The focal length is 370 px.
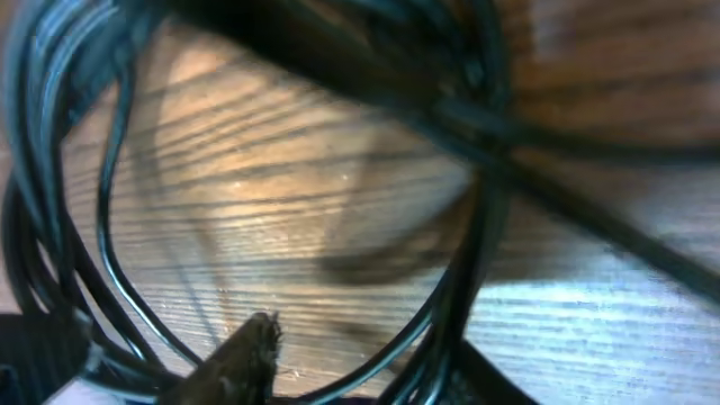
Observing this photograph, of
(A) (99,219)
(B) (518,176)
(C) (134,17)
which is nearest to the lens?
(B) (518,176)

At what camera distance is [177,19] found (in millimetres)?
100

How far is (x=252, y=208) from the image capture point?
0.12 metres

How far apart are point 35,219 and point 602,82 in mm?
160

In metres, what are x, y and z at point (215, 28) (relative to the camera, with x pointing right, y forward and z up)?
(-0.038, 0.096, 0.046)

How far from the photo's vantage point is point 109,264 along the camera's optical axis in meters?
0.18

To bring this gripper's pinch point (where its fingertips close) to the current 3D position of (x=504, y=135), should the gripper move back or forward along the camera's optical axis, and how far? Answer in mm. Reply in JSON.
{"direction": "back", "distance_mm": 17}

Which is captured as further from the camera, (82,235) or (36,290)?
(82,235)

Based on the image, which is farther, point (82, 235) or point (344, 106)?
point (82, 235)

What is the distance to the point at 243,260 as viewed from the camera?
13.8 centimetres

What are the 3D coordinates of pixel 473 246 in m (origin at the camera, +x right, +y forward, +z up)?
(0.030, 0.094, -0.012)

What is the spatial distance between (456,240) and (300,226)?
0.160ft

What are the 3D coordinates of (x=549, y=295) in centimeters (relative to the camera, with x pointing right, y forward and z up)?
(4.9, 9.2, -2.4)

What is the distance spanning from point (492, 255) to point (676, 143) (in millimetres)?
44

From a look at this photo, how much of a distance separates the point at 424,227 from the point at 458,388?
4.1 centimetres

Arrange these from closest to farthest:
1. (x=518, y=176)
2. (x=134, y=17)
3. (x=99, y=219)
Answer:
(x=518, y=176) < (x=134, y=17) < (x=99, y=219)

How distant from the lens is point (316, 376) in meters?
0.15

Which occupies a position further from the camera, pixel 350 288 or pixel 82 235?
pixel 82 235

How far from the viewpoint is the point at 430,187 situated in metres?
0.09

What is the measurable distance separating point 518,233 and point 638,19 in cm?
4.8

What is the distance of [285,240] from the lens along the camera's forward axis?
0.12m

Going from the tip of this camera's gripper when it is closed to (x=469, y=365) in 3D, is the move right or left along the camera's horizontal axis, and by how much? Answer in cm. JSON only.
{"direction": "right", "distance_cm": 2.1}

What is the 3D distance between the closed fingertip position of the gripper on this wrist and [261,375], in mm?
27

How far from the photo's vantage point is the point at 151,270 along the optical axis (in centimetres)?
17.2

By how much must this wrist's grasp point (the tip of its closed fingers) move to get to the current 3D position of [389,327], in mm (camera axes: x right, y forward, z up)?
(11, 27, -8)

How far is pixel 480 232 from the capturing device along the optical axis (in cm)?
9.1
